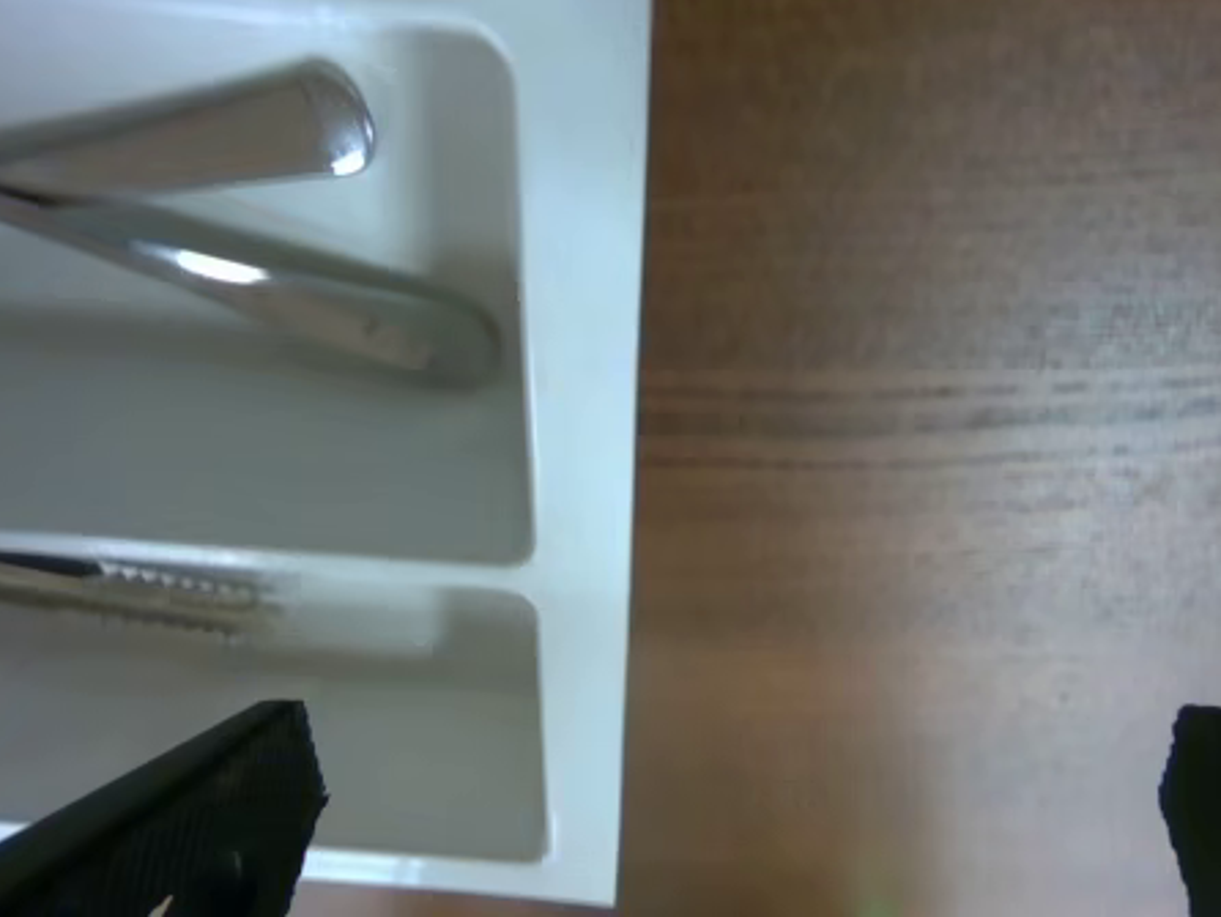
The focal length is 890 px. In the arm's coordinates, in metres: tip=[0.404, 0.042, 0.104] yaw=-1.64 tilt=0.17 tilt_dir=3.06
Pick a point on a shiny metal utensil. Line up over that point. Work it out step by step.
Shiny metal utensil: pixel (266, 127)
Spot straight below the gripper: (736, 285)
Error right in the picture ~ -0.087 m
Error up in the picture ~ 0.034 m
Picture right, in the arm's axes = (cos(yaw), sin(yaw)) = (cos(-1.64), sin(-1.64)) = (-0.069, -0.998)
Picture up, in the arm's axes = (-sin(yaw), cos(yaw)) = (0.998, -0.069)
Move = error right * picture right + error up * picture up = -0.087 * (-0.069, -0.998) + 0.034 * (0.998, -0.069) = (0.040, 0.084) m
Goal = tip + move = (0.404, 0.042) + (0.040, 0.084) = (0.444, 0.126) m
Length of the move = sqrt(0.040**2 + 0.084**2) = 0.093 m
Lined up to begin with (within 0.02 m)? 0.093 >= 0.02, so no
